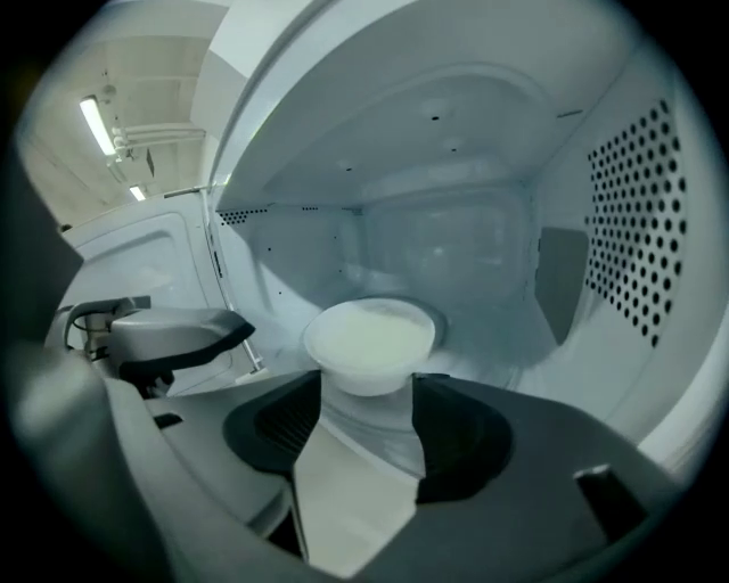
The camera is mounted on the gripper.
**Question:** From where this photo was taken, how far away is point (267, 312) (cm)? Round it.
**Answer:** 21 cm

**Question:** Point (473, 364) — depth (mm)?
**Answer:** 138 mm

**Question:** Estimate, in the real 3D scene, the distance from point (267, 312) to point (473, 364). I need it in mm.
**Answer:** 243 mm

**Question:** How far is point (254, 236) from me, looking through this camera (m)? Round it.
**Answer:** 0.18 m

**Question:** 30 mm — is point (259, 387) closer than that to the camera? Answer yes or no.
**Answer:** no

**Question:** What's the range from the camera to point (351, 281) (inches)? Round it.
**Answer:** 13 in

